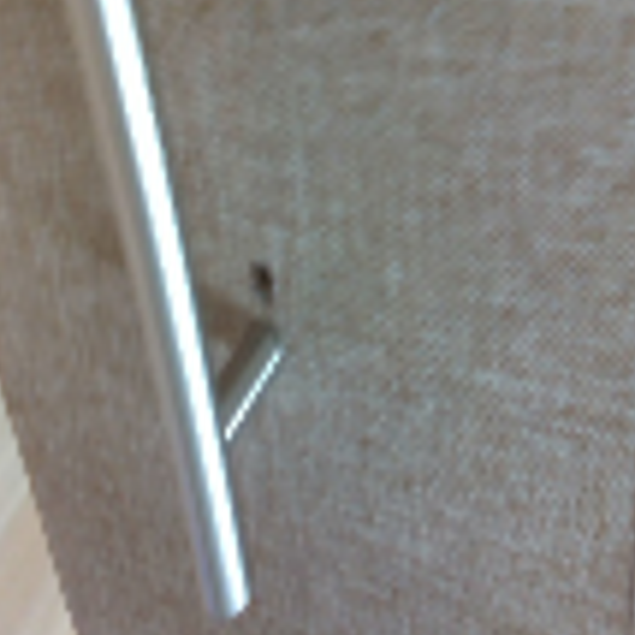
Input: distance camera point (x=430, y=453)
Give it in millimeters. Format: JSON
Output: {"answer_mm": 173}
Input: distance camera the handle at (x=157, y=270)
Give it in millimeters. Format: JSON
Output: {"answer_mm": 140}
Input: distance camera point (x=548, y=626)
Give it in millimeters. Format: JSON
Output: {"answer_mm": 179}
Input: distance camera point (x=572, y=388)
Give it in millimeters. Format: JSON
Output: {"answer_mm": 151}
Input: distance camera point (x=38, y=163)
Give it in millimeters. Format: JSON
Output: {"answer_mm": 190}
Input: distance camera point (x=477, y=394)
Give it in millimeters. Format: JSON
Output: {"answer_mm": 161}
